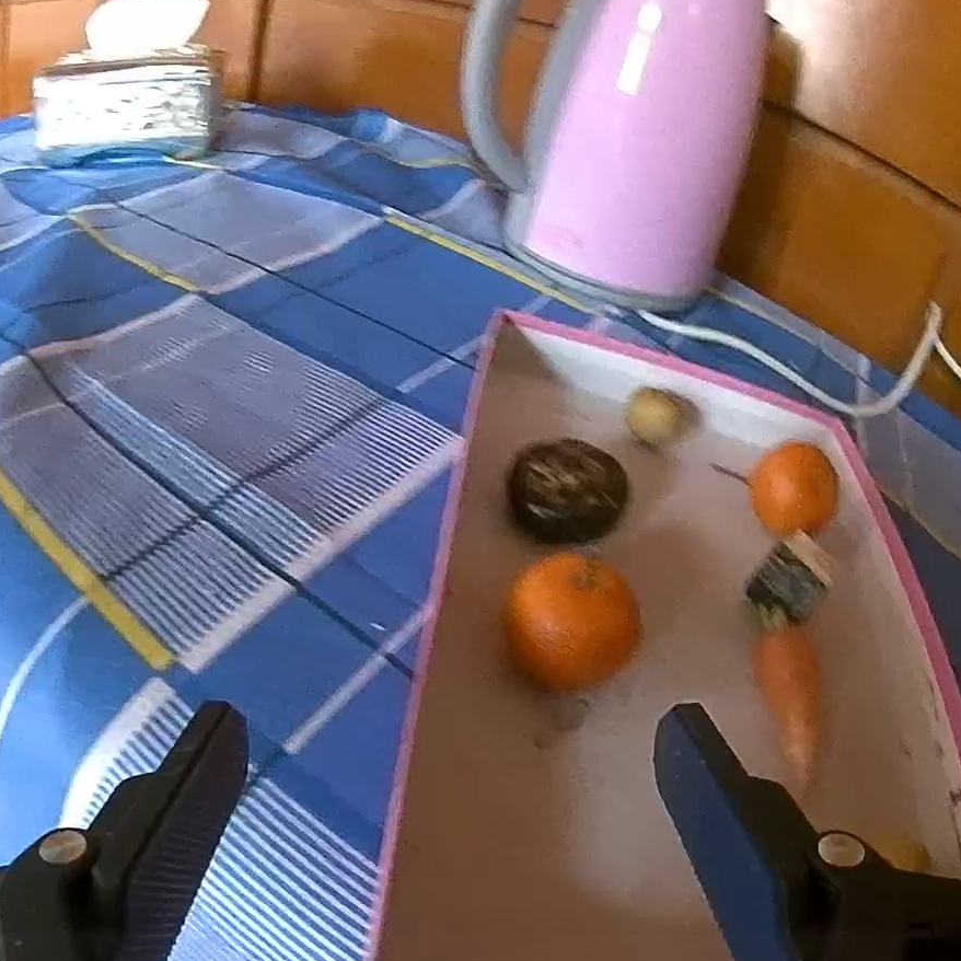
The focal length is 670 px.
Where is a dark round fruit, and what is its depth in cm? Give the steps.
Location: (566, 484)
Endpoints: (507, 490), (627, 490)
Size in pixels = 627 − 507 = 120 px
Real size ≈ 4.3 cm
Depth = focal length × real size / size in pixels = 670 × 4.3 / 120 = 24.0 cm
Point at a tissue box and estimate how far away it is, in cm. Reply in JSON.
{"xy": [159, 99], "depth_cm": 46.2}
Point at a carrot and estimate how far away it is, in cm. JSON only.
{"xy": [785, 667], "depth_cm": 19.6}
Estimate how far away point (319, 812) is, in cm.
15.6
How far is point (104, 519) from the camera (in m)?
0.205
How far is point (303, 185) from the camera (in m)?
0.462
